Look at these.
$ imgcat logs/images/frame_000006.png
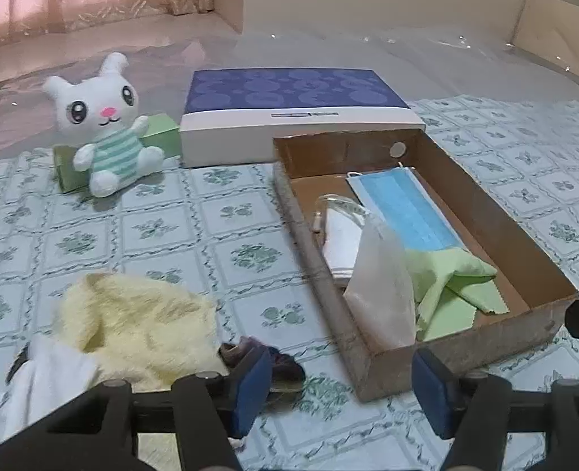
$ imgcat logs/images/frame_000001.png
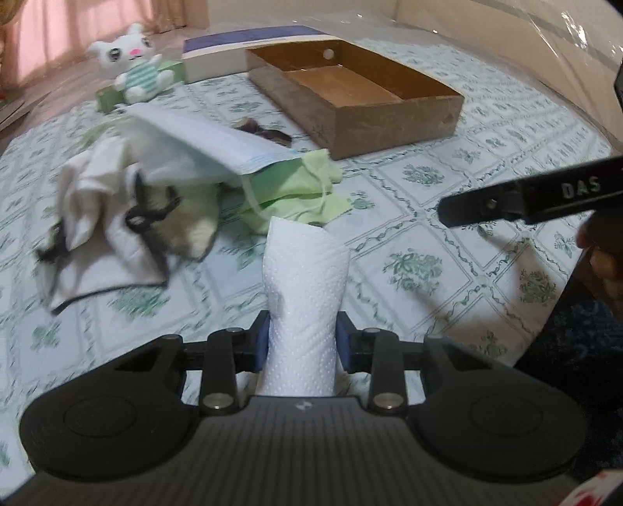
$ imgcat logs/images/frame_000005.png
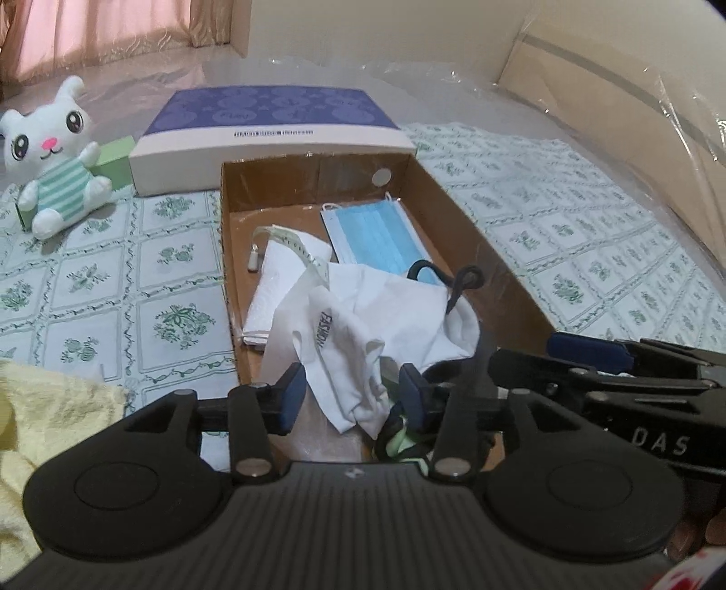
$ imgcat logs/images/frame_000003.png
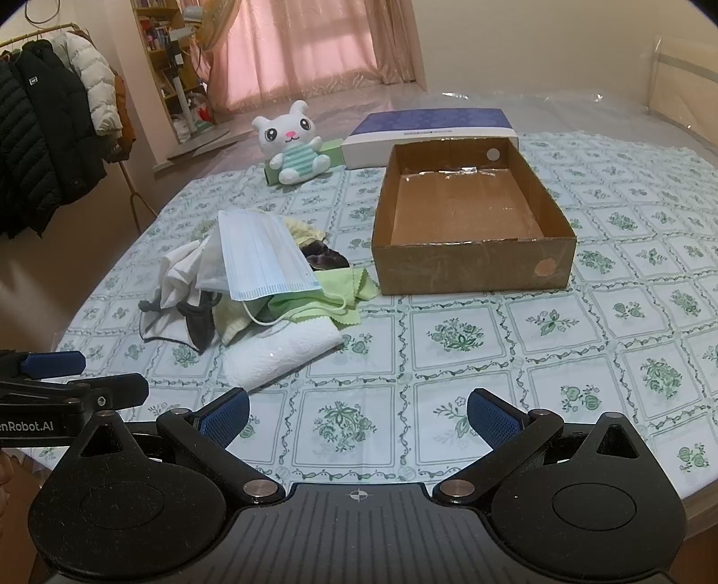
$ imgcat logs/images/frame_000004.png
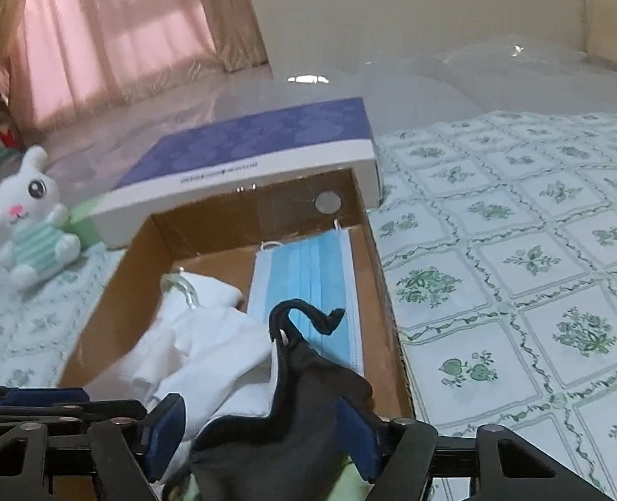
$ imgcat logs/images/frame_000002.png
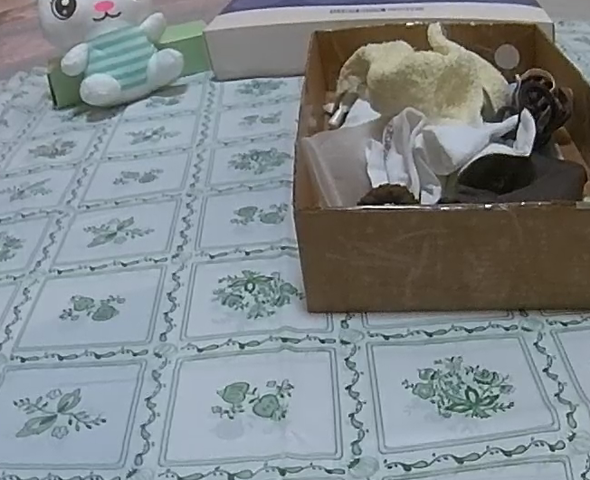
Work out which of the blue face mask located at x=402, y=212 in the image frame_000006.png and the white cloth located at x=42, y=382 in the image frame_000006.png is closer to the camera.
white cloth
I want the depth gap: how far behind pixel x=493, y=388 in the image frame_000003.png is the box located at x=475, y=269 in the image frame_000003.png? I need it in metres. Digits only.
0.065
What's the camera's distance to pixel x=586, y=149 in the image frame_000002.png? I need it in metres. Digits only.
0.480
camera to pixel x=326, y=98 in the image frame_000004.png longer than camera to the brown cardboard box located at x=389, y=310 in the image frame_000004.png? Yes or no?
yes
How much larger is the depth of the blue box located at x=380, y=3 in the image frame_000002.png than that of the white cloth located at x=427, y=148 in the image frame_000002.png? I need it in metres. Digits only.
0.280
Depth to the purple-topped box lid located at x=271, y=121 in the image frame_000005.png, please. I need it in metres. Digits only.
0.391
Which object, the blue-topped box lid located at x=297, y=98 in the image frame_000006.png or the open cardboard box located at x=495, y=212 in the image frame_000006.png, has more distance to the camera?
blue-topped box lid
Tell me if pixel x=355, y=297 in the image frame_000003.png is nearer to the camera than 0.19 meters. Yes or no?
no
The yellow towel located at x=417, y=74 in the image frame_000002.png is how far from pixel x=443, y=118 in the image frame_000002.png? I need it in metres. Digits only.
0.033
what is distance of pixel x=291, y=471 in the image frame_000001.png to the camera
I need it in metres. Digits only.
0.040
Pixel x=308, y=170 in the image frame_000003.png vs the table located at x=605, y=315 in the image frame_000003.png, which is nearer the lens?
table located at x=605, y=315 in the image frame_000003.png
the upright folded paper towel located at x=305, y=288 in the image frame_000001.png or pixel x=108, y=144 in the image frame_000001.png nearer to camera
upright folded paper towel located at x=305, y=288 in the image frame_000001.png
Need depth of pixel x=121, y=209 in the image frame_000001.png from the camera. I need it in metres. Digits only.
0.192
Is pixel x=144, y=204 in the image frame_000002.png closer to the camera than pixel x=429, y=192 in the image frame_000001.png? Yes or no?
no
